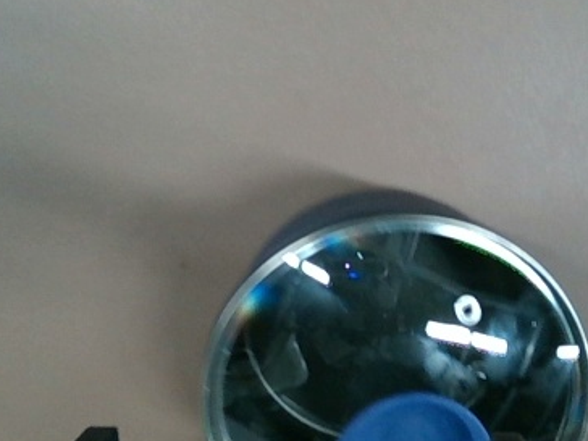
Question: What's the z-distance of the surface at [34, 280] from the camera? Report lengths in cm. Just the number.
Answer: 35.5

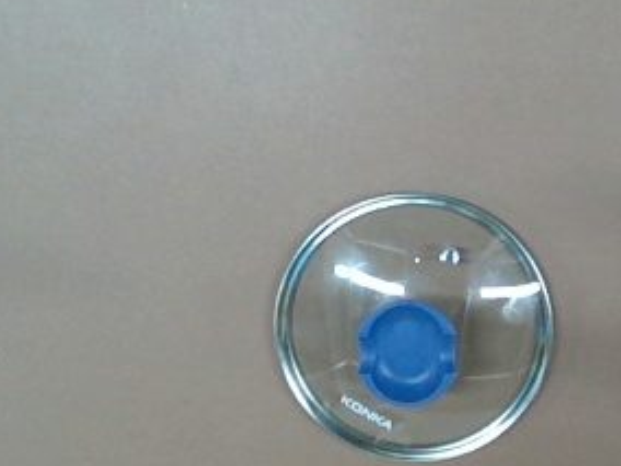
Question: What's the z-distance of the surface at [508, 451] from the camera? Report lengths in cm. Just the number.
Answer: 53.0

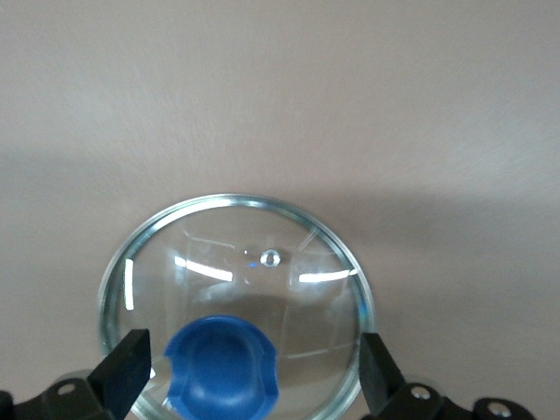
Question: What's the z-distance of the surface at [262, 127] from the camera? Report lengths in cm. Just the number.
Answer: 21.4

